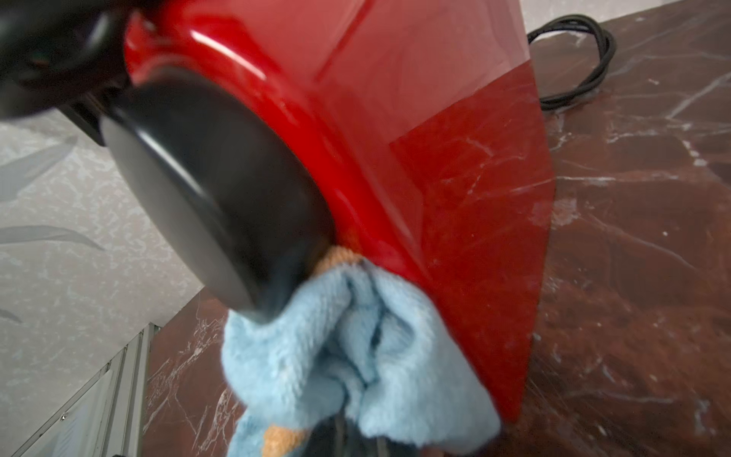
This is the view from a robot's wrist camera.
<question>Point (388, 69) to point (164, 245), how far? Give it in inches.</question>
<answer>19.1 inches</answer>
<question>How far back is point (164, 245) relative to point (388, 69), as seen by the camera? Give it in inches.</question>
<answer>13.9 inches</answer>
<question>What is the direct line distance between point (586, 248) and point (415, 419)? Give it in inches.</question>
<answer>7.0 inches</answer>
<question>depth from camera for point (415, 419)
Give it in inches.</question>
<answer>2.4 inches</answer>
